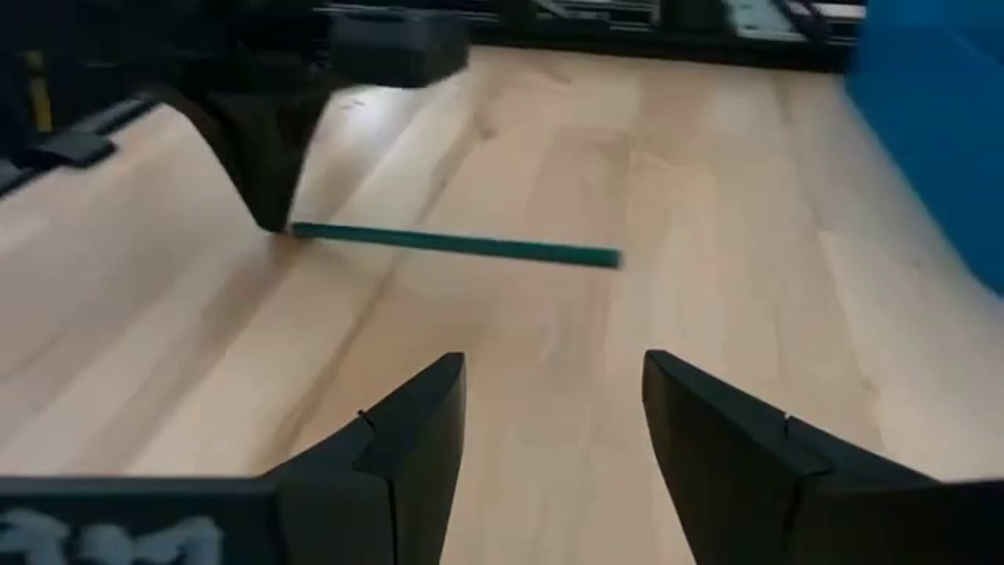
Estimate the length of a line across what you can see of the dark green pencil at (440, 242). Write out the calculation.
True size ≈ 15.7 cm
Opposite edges: (290, 229), (620, 259)
Apparent size = √((620 - 290)² + (259 - 229)²) = 331 px
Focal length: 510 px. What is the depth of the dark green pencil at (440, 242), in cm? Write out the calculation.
Distance = focal length · true size / apparent size = 510 · 15.7 / 331 = 24.2 cm
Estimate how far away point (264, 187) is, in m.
0.222
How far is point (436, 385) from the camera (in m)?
0.087
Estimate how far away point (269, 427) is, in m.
0.170
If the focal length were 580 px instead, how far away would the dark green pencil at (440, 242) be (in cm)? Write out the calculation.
Distance = focal length · true size / apparent size = 580 · 15.7 / 331 = 27.5 cm
